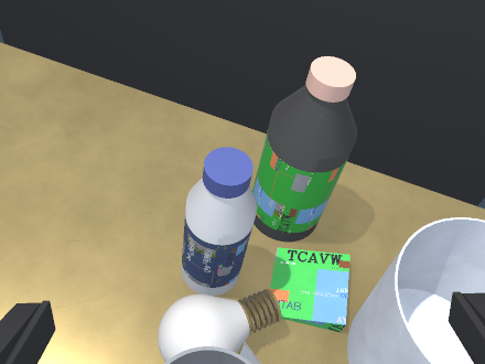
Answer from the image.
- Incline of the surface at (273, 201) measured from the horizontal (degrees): 90
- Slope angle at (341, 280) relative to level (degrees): 15
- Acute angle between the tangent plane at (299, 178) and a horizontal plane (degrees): 90
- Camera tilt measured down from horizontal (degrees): 52
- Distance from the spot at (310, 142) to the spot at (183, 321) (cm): 14
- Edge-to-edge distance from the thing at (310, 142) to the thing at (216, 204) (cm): 3
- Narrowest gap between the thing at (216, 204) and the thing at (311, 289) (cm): 3
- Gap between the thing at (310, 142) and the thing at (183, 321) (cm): 6
